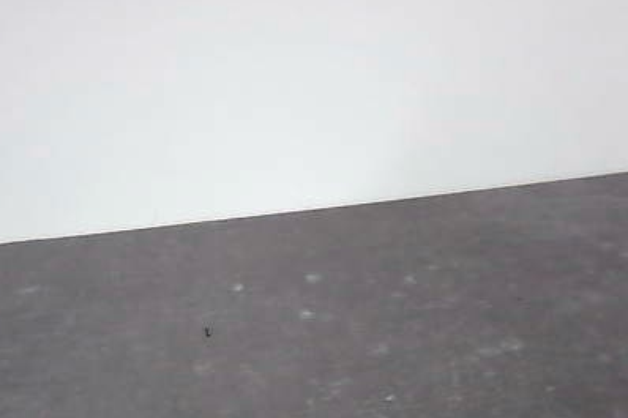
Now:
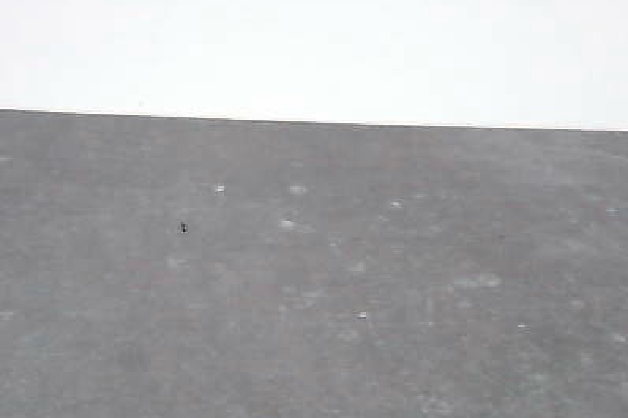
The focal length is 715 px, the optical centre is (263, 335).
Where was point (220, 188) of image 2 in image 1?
[238, 287]
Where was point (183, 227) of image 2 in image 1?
[207, 332]
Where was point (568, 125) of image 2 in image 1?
[572, 175]
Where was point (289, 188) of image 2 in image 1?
[305, 278]
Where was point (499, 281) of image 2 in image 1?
[522, 344]
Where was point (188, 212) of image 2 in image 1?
[210, 316]
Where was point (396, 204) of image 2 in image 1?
[411, 279]
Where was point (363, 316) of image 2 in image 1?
[390, 399]
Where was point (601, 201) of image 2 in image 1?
[615, 247]
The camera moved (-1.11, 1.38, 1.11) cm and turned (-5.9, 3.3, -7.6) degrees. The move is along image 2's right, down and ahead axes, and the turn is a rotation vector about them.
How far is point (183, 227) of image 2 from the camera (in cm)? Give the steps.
Match in image 1: (207, 332)
Lens distortion: small
With the camera's turn undone = (207, 332) rotated by (5.9, -3.3, 7.6) degrees = (171, 248)
Disparity in y = 248 - 227 = 21 px
Pixels from centre = 248 - 335 = -87 px
Depth = (focal length * move down - pixels from centre * move ahead) / disparity = (715 * 1.38 - (-87) * 1.11) / 21 = (986.7 - (-96.57)) / 21 = 1083.27 / 21 = 51.6 cm
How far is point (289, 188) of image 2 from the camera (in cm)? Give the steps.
Match in image 1: (305, 278)
Lens distortion: small
With the camera's turn undone = (305, 278) rotated by (5.9, -3.3, 7.6) degrees = (276, 207)
Disparity in y = 207 - 188 = 19 px
Pixels from centre = 207 - 335 = -128 px
Depth = (focal length * move down - pixels from centre * move ahead) / disparity = (715 * 1.38 - (-128) * 1.11) / 19 = (986.7 - (-142.08)) / 19 = 1128.78 / 19 = 59.4 cm
